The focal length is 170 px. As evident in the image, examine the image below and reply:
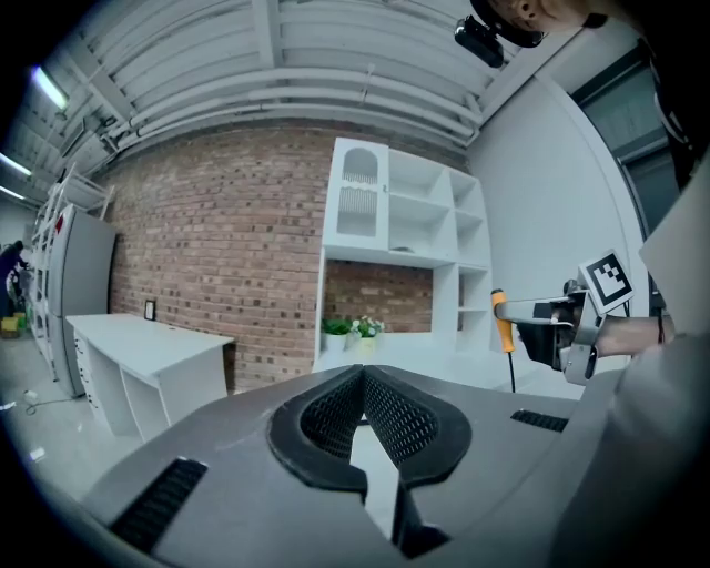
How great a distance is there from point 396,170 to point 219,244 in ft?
4.134

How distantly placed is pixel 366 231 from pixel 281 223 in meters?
0.596

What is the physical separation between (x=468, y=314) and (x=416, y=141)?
1556mm

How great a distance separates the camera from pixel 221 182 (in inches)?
35.97

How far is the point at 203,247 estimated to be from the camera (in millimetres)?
874

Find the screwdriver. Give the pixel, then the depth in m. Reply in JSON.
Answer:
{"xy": [500, 323], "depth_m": 0.203}

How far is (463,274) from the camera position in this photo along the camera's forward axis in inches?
41.30

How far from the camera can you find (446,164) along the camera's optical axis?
1.266 m

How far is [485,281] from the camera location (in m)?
0.900

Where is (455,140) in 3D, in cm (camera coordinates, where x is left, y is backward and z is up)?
(-90.4, -114.5, 132.2)

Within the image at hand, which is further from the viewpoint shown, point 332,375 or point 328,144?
point 328,144

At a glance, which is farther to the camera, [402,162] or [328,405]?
[402,162]

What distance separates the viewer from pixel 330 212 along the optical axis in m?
0.717

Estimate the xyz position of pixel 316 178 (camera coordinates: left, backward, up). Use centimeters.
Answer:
(28.7, -104.2, 72.9)

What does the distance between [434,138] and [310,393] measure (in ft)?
6.799

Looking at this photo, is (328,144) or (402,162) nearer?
(402,162)

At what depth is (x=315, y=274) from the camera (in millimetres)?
1002

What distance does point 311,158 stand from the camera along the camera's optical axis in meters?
1.045
